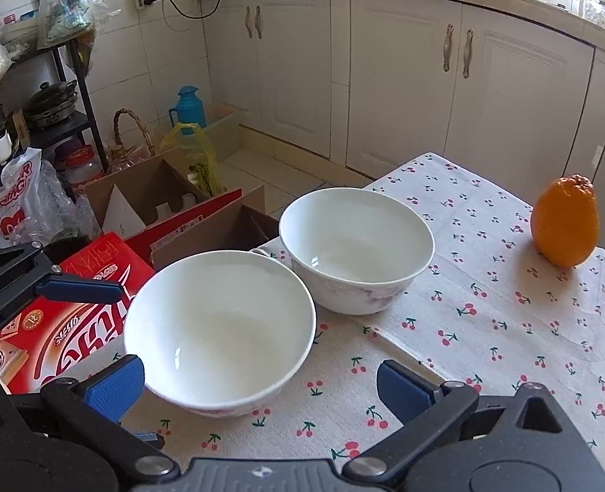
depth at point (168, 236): 70.3 cm
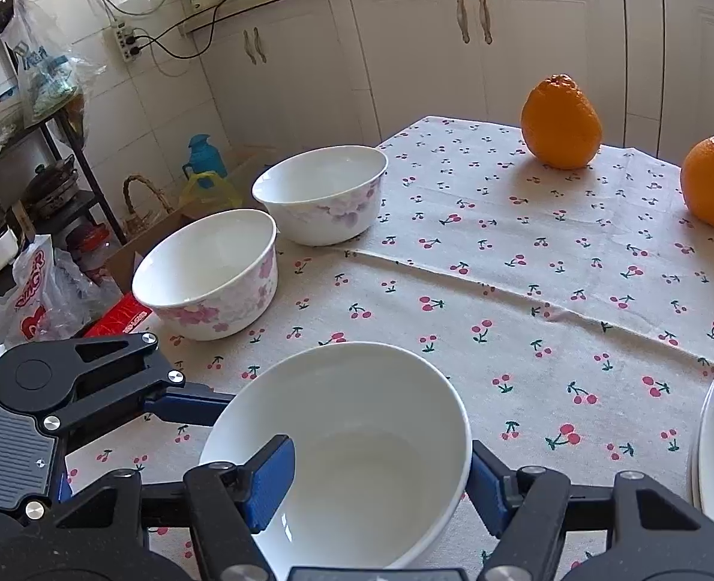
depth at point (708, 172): 27.1 cm
